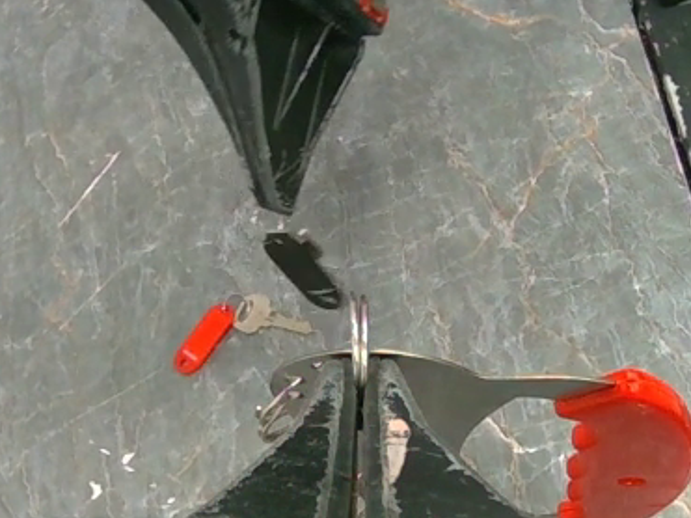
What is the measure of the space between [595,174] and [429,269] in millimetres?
105

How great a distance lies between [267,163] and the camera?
12.90 inches

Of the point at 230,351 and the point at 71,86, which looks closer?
the point at 230,351

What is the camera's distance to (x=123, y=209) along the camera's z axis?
0.57 m

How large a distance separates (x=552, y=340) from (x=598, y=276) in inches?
1.64

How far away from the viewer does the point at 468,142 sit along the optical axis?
483 mm

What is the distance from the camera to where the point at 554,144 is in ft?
1.51

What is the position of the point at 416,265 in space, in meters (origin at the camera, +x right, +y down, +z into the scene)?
(0.040, 0.004, 0.453)

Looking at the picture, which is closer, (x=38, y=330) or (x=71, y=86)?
(x=38, y=330)

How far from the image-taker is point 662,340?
1.246 feet

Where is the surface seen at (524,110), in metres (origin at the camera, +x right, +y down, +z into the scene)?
(0.107, -0.088, 0.480)

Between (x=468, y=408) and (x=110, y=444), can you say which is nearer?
(x=468, y=408)

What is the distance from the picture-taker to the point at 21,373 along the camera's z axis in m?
0.52

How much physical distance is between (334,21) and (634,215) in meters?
0.20

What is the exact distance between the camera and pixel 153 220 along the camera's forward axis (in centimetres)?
54.9

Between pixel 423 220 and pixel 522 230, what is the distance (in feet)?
0.19

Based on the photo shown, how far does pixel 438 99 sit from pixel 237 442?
0.797 feet

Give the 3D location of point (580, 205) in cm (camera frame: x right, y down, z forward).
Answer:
(12.7, -2.9, 43.4)

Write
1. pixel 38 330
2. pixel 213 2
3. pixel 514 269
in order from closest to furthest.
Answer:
1. pixel 213 2
2. pixel 514 269
3. pixel 38 330

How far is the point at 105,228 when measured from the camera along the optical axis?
564 millimetres

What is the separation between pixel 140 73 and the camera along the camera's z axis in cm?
63.8

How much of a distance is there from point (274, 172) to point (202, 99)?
28.5 centimetres

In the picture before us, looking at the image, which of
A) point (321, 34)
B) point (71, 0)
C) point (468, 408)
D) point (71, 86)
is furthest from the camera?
point (71, 0)
